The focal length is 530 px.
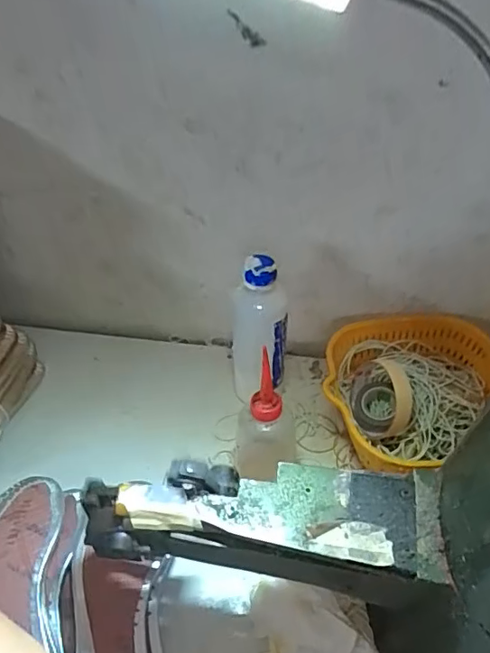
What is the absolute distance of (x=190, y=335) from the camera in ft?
2.34

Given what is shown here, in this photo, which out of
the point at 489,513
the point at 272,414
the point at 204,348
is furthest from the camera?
the point at 204,348

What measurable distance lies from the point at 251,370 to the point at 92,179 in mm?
236

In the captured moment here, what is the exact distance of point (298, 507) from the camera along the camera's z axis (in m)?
0.34

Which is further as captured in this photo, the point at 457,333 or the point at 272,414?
the point at 457,333

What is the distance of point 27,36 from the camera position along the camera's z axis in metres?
0.54

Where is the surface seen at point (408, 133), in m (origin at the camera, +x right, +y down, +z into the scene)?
(0.146, -0.153, 0.519)

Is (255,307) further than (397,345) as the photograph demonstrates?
No

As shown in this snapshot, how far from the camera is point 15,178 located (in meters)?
0.61

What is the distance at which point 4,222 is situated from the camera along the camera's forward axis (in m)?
0.65

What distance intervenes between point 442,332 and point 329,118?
0.26 metres

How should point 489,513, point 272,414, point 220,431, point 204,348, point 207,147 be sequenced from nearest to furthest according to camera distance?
point 489,513 → point 272,414 → point 207,147 → point 220,431 → point 204,348

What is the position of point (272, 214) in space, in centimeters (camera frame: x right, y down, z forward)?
(3.2, -9.8, 58.7)

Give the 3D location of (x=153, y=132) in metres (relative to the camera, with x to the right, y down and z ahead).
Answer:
(-0.074, -0.152, 0.547)

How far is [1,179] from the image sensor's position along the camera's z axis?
2.019 ft

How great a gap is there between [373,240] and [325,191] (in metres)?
0.08

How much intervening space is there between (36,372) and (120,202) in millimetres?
216

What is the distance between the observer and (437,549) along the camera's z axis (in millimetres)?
314

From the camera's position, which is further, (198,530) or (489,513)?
(198,530)

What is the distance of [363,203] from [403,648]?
0.43 meters

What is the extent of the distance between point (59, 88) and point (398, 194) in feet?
1.02

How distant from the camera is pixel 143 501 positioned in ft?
1.12

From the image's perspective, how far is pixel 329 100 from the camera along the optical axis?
495 millimetres
